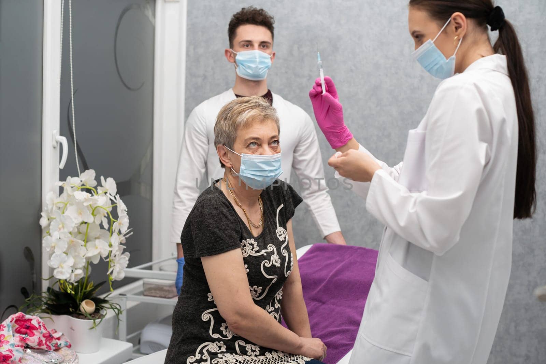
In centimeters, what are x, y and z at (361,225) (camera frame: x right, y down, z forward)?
(53, 26, 307)

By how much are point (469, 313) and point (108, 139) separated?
2.12m

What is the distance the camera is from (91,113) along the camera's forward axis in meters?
2.59

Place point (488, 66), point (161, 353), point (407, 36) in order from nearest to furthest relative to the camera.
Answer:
point (488, 66), point (161, 353), point (407, 36)

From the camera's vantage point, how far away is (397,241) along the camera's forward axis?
1252 mm

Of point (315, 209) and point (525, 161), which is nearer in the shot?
point (525, 161)

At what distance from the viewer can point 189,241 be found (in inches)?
56.2

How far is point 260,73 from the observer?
2.50 metres

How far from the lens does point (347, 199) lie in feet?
10.0

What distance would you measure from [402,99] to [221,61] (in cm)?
110

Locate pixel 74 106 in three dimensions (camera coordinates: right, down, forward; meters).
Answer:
(-0.95, -0.36, 2.45)

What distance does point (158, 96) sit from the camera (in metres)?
3.24

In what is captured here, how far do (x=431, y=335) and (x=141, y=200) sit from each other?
229 centimetres

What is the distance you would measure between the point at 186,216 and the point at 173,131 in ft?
2.95

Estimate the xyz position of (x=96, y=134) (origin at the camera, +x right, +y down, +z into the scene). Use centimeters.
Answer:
(-91, -24, 262)

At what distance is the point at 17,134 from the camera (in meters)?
2.08

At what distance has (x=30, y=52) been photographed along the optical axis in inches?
83.9

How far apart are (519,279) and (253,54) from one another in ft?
6.34

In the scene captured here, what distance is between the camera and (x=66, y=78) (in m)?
2.38

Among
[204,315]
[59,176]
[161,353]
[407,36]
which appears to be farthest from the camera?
[407,36]

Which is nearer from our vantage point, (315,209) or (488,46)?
(488,46)

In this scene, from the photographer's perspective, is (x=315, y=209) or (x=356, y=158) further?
(x=315, y=209)

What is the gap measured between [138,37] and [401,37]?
5.02ft
